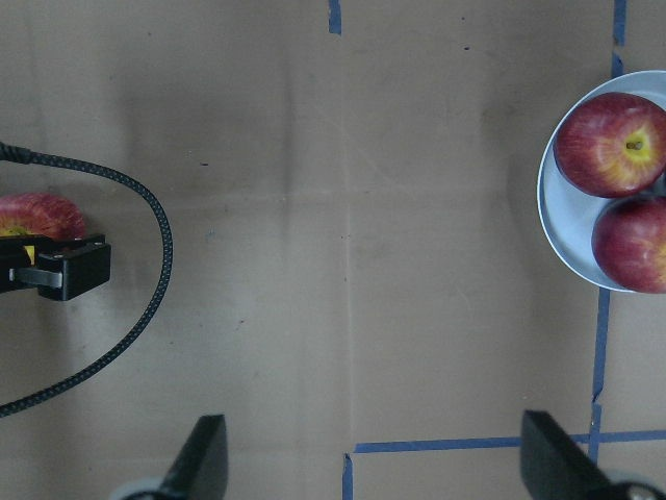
With x increasing rightward, is the step dx from the image centre to the plate at column 569, row 213 positive? Format: JSON
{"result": "yes"}
Would cropping away the right half of this picture keep the apple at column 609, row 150 in view? Format: JSON
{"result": "no"}
Shifting the gripper to the camera's right: is that moving closer to the apple? Format: JSON
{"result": "yes"}
